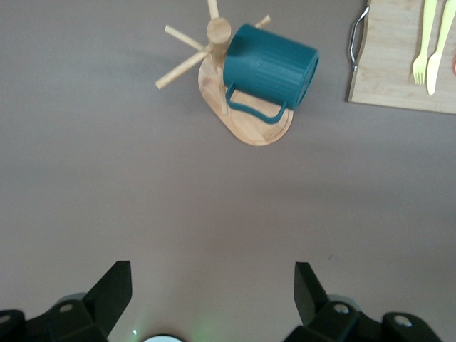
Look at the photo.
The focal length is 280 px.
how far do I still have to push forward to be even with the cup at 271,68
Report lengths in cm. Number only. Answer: 16.5
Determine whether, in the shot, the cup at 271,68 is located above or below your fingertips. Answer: above
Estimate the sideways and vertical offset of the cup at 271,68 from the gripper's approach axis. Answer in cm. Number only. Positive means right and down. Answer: (+5.7, -16.9)
